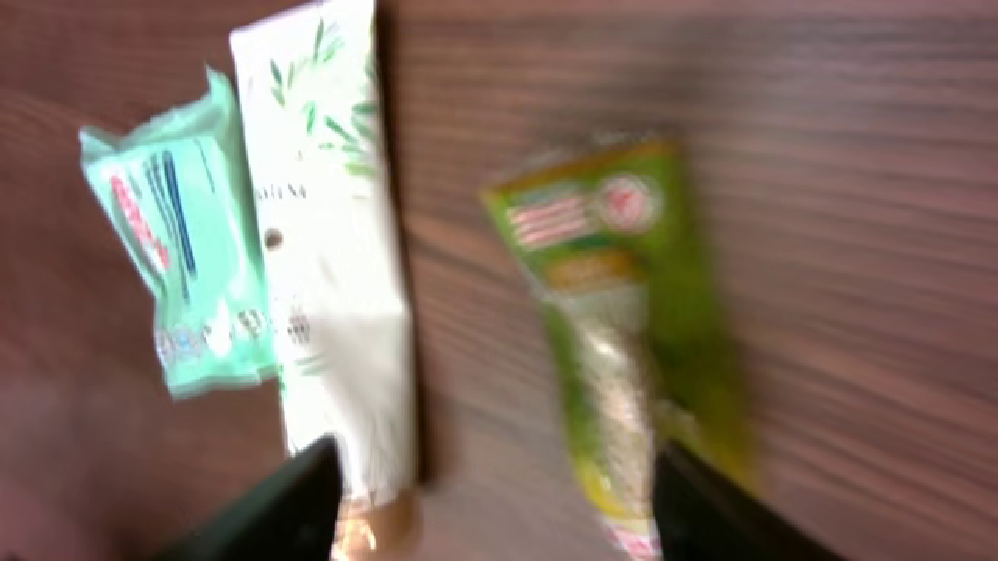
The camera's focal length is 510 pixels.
Which sideways error, left or right from the camera's view, does the cream Pantene tube have when the gripper is the reference? left
If the packet located at <164, 172> is the target, is a rightward correction in the camera view the wrong move? yes
Is a rightward sweep from the image centre the one that risks meeting the cream Pantene tube? no
If this image were a map with north pointing up, which of the packet located at <164, 172> or the cream Pantene tube would lie further north? the cream Pantene tube
Which direction, left or right, in the camera's frame, would you tell someone to slide the gripper so it sits level with the packet located at <164, 172> side to side? left
